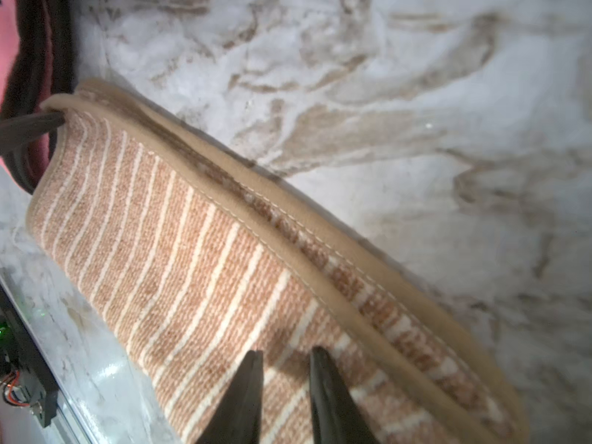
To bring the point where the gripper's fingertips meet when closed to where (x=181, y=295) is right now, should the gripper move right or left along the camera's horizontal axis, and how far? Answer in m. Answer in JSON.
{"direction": "left", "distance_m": 0.053}

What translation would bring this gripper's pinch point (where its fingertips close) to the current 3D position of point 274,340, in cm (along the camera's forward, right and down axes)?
(0.1, -0.6, -0.7)

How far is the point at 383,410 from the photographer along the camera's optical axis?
81mm

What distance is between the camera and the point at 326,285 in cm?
8.5

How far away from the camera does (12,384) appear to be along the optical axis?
0.27 meters

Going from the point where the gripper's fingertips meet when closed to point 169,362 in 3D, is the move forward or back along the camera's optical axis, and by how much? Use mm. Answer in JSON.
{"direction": "forward", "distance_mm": 31}

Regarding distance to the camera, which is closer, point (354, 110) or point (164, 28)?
point (354, 110)

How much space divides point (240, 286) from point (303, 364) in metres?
0.04

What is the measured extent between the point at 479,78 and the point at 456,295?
0.05m

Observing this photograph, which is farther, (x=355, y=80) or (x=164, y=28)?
(x=164, y=28)

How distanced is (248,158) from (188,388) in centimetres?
10.8

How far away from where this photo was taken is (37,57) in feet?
0.45

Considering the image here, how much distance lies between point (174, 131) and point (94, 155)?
0.06 meters

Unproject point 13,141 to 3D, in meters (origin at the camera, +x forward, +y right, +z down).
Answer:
(0.108, -0.129, -0.034)

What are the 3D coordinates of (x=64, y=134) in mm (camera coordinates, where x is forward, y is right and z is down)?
(143, -138, -48)

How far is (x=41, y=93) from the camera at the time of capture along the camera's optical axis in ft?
0.48

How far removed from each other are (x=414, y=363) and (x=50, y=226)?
0.22 meters

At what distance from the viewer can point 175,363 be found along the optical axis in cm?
12.5

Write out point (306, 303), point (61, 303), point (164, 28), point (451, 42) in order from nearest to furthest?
point (451, 42) < point (306, 303) < point (164, 28) < point (61, 303)

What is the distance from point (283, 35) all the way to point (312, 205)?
55 mm

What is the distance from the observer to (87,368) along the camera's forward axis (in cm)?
20.8

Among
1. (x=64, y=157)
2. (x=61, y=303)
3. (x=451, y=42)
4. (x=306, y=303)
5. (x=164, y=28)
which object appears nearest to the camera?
(x=451, y=42)

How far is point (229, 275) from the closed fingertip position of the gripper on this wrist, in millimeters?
39

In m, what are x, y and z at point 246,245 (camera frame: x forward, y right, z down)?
(0.097, -0.019, 0.009)

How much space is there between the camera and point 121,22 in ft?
0.40

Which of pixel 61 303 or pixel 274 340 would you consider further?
pixel 61 303

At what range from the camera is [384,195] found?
78mm
